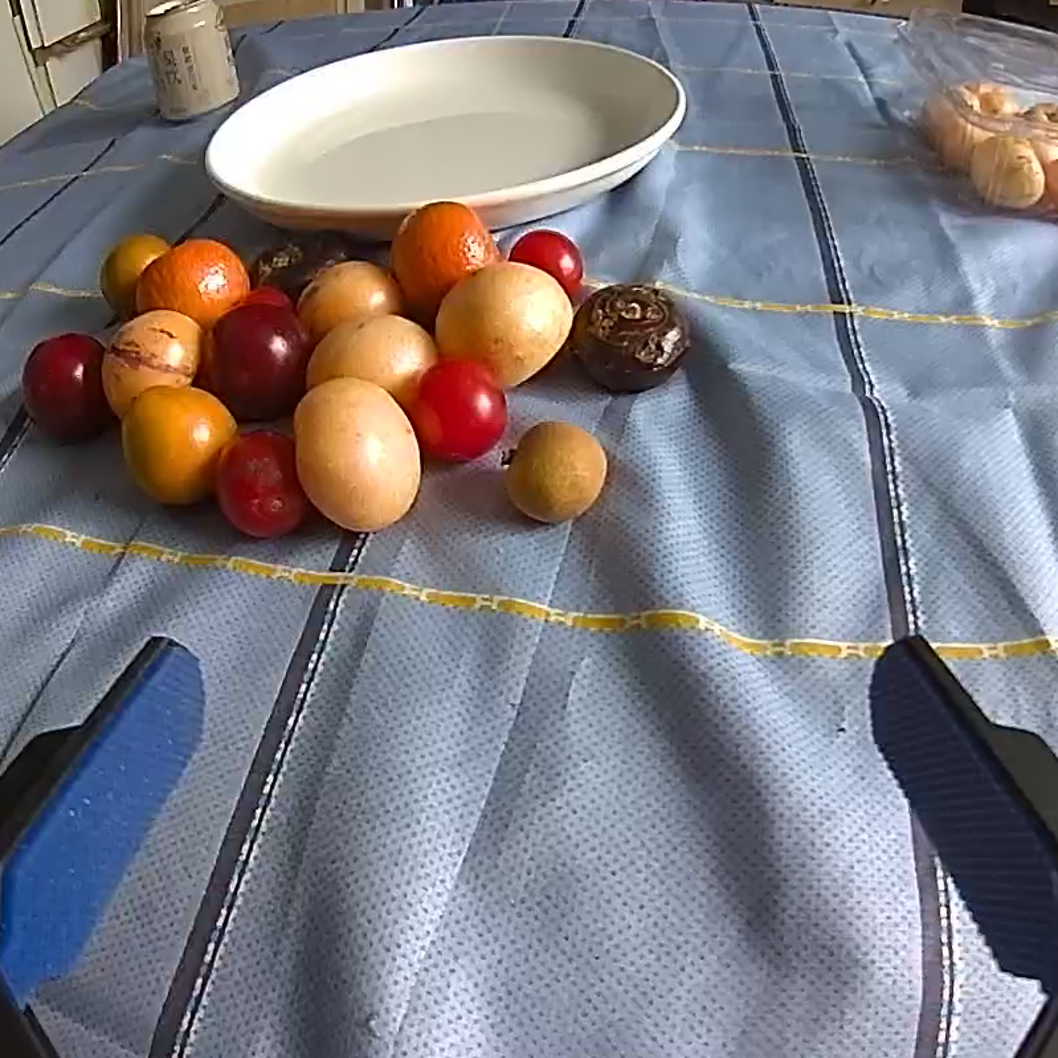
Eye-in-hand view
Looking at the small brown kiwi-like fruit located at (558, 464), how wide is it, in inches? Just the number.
1.1
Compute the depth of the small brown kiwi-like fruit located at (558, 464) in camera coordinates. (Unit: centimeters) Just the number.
23.0
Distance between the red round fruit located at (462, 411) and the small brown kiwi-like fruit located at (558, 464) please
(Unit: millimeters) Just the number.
37
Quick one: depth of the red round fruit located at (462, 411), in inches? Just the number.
9.8
